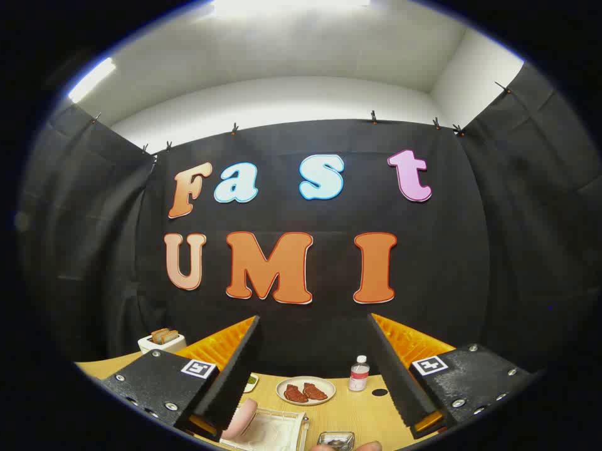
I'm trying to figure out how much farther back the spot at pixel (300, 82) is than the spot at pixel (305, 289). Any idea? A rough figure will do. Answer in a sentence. The spot at pixel (300, 82) is farther by 48cm.
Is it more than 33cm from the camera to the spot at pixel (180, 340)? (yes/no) Yes
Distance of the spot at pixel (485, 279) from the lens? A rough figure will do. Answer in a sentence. The depth is 56cm.
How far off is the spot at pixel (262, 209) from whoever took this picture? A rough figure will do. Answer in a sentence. The camera is 81cm from the spot at pixel (262, 209).
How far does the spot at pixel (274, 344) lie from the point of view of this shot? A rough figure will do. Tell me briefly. Somewhere near 65cm.
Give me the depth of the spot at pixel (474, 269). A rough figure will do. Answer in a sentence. It's about 59cm away.
